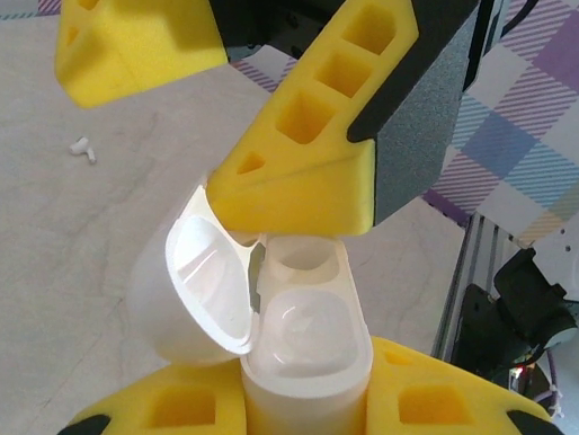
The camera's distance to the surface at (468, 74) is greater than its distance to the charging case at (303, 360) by 4 cm.
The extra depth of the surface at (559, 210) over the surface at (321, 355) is 66 cm.
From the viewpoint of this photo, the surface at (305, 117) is 10 cm away.
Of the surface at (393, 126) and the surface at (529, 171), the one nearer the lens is the surface at (393, 126).
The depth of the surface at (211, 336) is 6 cm.
